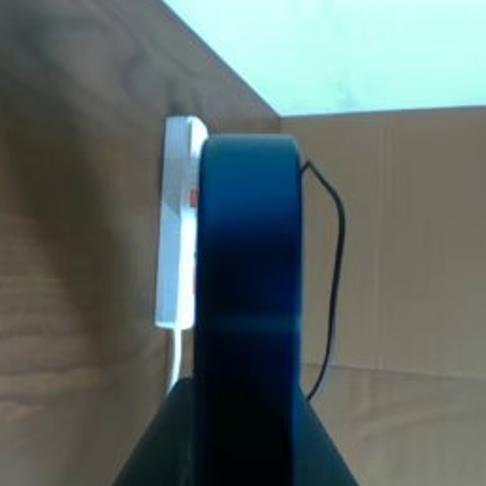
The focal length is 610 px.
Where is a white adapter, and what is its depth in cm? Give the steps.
Location: (185, 127)
Opposite edges: (173, 328), (186, 117)
Size in pixels = sqrt((186 - 173)**2 + (328 - 117)**2) = 211 px
Physical size ~ 20.2 cm
Distance = focal length * physical size / size in pixels = 610 * 20.2 / 211 = 58.4 cm
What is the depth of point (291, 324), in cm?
6.9
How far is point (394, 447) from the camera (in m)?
0.897
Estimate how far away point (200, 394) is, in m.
0.068
